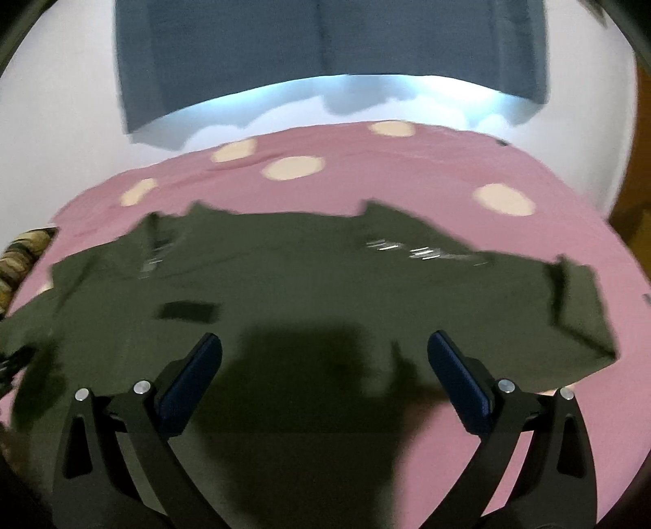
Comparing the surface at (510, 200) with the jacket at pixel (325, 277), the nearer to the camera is the jacket at pixel (325, 277).
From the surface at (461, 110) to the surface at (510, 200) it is 58.8 centimeters.
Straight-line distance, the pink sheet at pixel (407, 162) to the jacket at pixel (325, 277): 32.3 centimeters.
